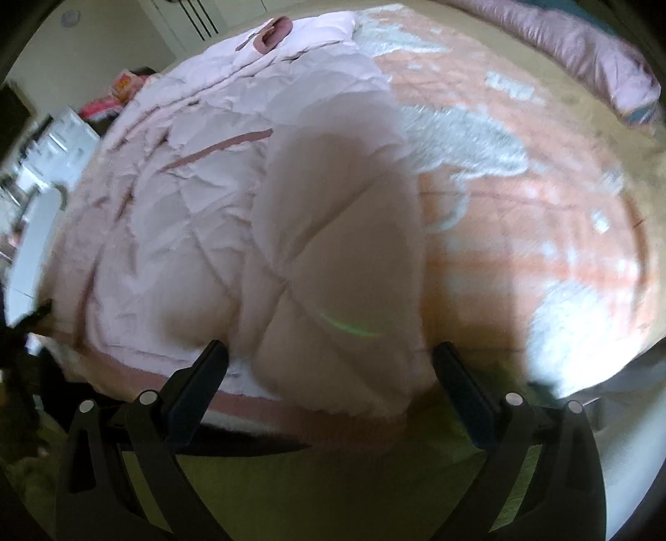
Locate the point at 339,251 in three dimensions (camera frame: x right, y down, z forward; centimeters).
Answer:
(0.3, -0.9, 11.2)

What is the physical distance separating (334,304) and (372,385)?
0.037 metres

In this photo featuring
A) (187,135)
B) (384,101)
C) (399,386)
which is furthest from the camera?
(187,135)

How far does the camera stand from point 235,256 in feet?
0.419

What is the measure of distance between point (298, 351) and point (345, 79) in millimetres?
202

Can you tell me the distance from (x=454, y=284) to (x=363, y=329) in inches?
2.07

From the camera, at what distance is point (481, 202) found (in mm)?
125

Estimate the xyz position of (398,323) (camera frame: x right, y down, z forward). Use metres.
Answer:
(0.027, 0.020, 0.099)

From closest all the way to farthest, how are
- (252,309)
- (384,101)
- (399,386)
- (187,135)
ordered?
(399,386) → (252,309) → (384,101) → (187,135)

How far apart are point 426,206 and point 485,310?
6.5cm

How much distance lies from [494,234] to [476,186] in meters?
0.034

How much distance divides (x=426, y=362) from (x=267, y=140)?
0.172 metres

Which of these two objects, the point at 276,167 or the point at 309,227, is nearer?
the point at 309,227

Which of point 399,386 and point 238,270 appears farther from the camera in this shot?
point 238,270

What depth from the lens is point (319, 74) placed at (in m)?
0.185

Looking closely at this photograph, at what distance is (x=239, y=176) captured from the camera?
151mm

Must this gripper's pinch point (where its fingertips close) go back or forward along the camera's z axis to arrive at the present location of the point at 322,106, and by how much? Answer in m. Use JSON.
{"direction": "forward", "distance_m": 0.027}

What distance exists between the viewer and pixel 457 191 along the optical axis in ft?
0.430

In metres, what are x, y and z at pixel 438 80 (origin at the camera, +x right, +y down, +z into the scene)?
(0.112, -0.203, 0.193)

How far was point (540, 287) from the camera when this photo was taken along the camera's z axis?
0.334 ft

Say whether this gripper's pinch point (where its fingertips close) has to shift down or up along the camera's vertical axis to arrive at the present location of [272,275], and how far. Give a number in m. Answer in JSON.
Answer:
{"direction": "up", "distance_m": 0.035}

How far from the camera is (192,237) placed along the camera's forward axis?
5.37 inches

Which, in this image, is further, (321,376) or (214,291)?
(214,291)

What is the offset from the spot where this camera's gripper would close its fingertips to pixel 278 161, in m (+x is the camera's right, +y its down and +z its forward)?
(-0.034, -0.105, 0.015)

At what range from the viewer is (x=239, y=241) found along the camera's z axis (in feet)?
0.428

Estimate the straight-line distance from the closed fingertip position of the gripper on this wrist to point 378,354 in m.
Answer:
0.037

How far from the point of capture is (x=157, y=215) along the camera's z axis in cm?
16.4
